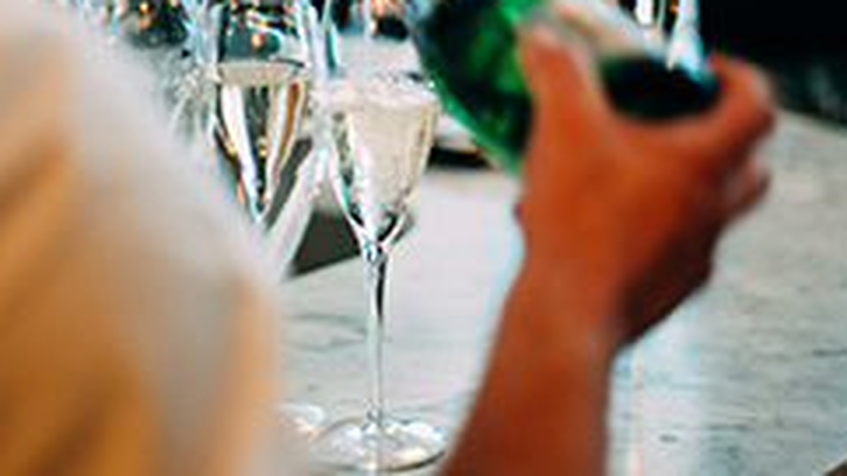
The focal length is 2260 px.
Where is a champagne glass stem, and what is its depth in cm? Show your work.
Location: (376, 330)
Edges: (376, 243), (376, 432)
Span in pixels = 432 - 243 = 189 px
Physical span: about 9.9 cm
Depth = focal length * physical span / span in pixels = 2260 * 9.9 / 189 = 118.4 cm
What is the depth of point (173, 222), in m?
0.758
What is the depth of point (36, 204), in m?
0.740
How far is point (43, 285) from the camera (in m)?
0.740
